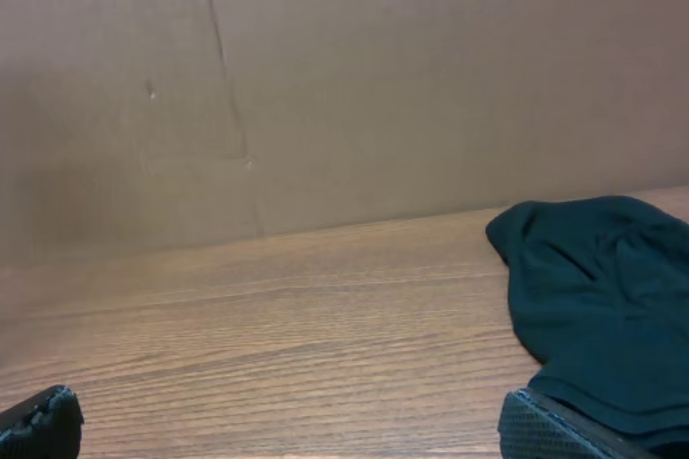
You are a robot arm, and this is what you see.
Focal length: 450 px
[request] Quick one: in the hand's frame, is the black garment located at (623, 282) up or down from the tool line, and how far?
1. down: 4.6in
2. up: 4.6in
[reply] 1.
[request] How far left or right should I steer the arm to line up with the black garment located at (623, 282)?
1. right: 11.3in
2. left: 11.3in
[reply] 1.
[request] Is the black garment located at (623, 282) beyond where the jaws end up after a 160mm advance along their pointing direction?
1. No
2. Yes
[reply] 2.
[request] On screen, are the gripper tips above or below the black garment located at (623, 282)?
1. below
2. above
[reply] 1.
